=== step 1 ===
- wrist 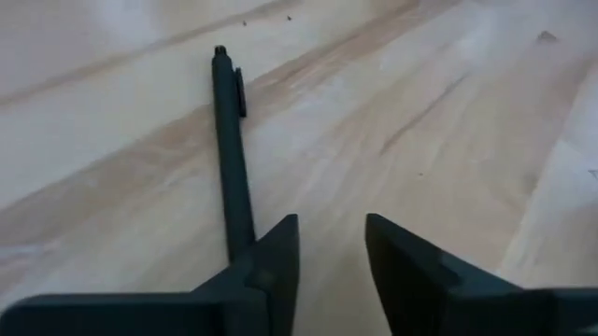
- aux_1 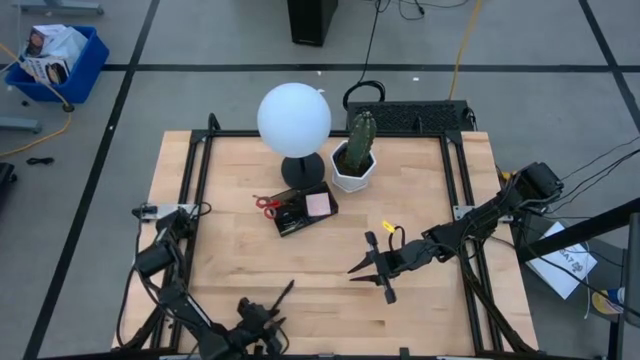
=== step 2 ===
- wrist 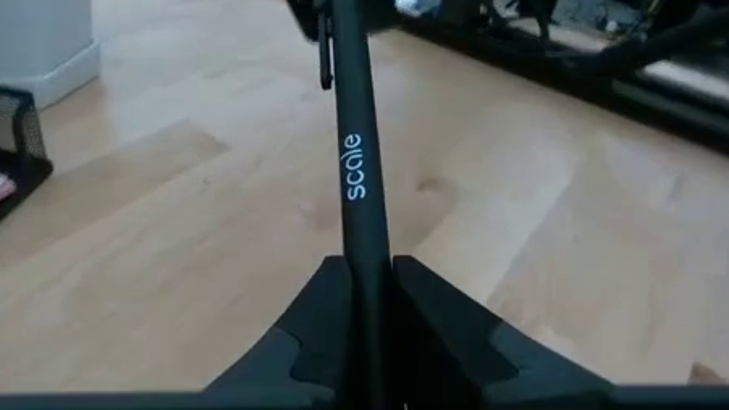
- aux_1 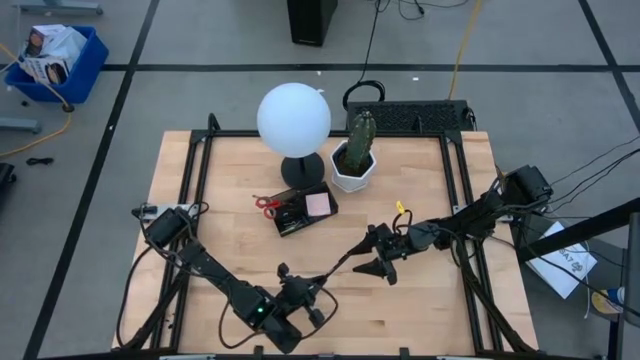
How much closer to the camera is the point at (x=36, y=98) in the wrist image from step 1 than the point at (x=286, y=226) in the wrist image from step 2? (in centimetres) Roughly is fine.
19 centimetres
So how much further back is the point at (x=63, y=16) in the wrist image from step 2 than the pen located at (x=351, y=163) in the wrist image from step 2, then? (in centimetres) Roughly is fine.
About 20 centimetres
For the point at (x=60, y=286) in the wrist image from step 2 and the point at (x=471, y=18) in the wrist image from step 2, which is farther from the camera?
The point at (x=471, y=18) in the wrist image from step 2
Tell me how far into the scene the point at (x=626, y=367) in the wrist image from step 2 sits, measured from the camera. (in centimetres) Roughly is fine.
About 26 centimetres
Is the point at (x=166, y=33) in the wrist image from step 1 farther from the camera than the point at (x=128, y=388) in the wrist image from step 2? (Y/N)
N
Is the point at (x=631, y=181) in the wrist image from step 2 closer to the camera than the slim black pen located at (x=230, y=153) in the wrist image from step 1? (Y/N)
N
